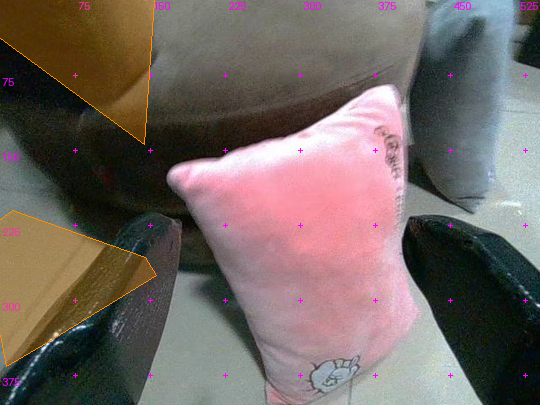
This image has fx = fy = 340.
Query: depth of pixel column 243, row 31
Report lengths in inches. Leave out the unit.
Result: 15.9
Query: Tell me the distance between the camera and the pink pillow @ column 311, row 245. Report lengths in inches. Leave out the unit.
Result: 13.4
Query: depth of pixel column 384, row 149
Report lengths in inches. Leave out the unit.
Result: 14.2
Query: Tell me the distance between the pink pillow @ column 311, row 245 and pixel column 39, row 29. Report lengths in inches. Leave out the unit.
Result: 12.5
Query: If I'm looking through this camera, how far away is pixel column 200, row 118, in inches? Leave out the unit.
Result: 14.5
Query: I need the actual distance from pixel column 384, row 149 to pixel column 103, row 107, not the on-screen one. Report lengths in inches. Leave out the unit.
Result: 12.3
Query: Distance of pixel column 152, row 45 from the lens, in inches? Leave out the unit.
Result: 15.6
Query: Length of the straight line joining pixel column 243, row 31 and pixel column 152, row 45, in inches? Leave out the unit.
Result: 4.2
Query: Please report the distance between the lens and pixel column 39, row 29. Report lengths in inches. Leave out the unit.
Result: 12.1
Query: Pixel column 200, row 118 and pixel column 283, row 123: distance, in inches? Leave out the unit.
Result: 3.6
